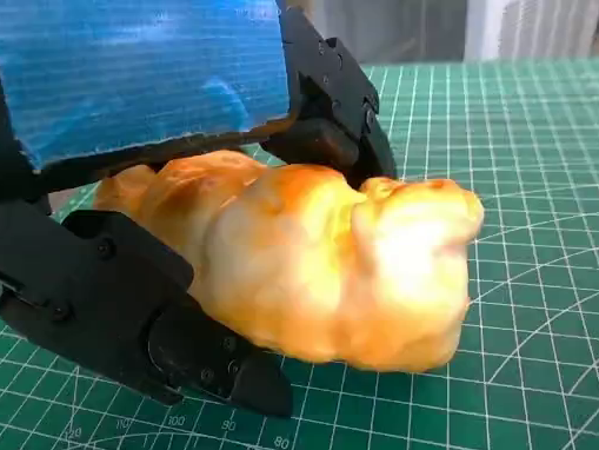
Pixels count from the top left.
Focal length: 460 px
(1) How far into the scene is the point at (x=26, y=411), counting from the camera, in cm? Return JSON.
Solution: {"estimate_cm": 13.9}
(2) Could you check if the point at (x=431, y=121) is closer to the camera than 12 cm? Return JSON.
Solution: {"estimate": false}
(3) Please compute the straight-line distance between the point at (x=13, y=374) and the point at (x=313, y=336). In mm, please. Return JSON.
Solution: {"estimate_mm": 111}
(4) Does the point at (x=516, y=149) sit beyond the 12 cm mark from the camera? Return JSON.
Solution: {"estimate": true}
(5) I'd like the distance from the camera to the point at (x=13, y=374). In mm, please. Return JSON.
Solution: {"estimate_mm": 151}
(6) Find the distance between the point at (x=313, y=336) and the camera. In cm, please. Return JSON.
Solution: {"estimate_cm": 10.7}
